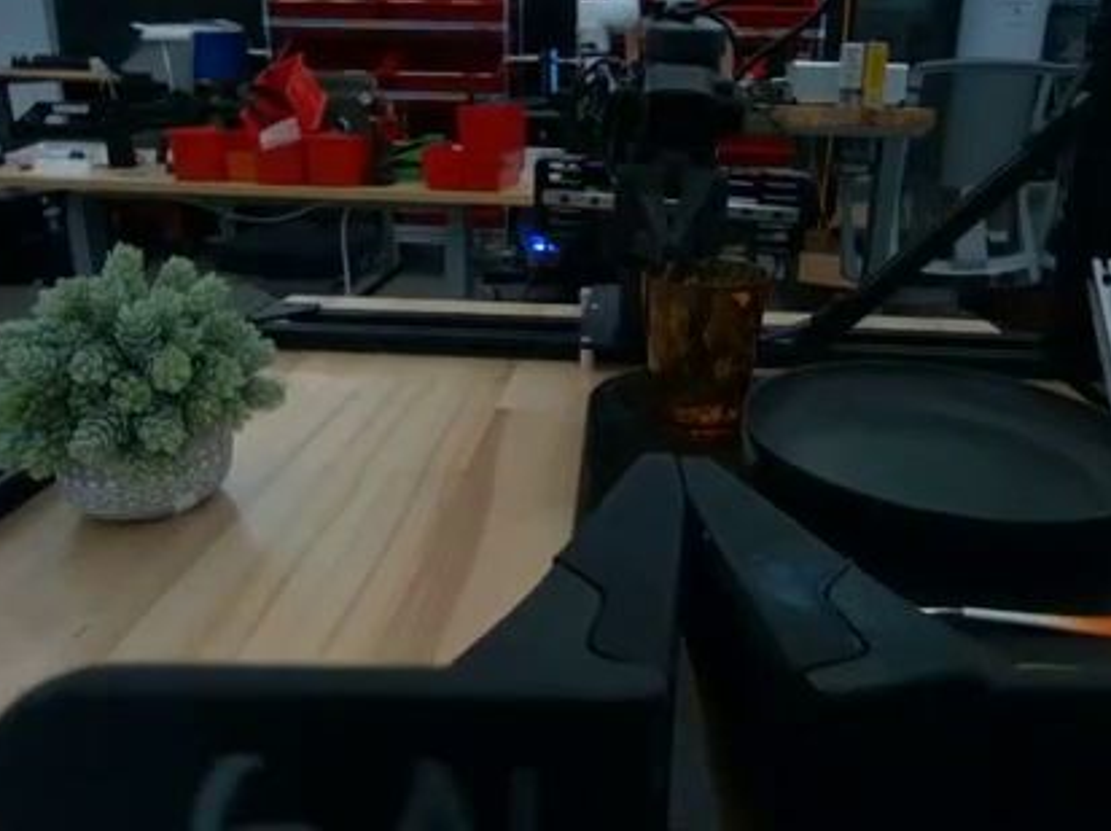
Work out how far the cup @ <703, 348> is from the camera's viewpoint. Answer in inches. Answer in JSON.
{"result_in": 23.6}
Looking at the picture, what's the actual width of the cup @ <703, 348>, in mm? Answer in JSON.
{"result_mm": 75}
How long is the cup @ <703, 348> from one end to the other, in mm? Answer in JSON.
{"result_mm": 130}
